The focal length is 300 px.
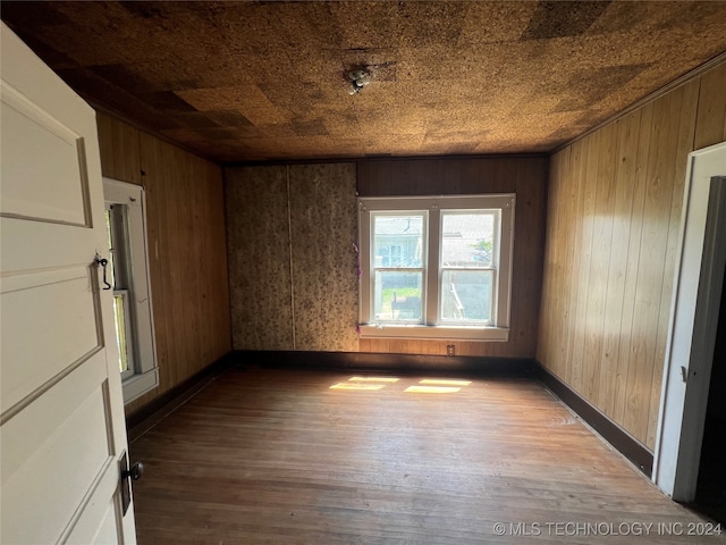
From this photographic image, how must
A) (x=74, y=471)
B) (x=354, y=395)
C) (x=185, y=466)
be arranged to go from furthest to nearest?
(x=354, y=395) → (x=185, y=466) → (x=74, y=471)

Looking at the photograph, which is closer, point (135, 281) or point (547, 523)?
point (547, 523)

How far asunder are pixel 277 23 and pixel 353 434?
2.56 meters

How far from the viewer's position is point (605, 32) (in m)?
1.32

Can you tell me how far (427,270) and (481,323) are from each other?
2.88 feet

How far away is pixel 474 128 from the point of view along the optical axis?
2.48 m

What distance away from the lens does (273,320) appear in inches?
146

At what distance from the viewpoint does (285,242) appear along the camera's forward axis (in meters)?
3.57

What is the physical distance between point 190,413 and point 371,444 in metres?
1.64

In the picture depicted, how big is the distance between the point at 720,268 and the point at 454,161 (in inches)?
89.4

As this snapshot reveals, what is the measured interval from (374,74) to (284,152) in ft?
5.75

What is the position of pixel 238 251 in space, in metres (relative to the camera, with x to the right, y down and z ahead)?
(-1.50, -0.25, 3.65)

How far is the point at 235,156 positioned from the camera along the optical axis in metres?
3.26

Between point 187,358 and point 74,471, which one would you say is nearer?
point 74,471

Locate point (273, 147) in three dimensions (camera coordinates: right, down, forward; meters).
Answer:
(-0.88, -1.23, 2.96)

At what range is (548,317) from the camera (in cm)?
315

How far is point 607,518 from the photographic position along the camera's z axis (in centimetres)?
161

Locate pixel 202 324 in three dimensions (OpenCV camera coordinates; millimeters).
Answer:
(-1712, 550, 3211)

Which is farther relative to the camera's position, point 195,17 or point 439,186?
point 439,186

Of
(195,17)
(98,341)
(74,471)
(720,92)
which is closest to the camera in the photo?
(74,471)

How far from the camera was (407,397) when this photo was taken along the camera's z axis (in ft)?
9.55

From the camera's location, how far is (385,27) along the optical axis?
1.30 m

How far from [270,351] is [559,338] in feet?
10.5
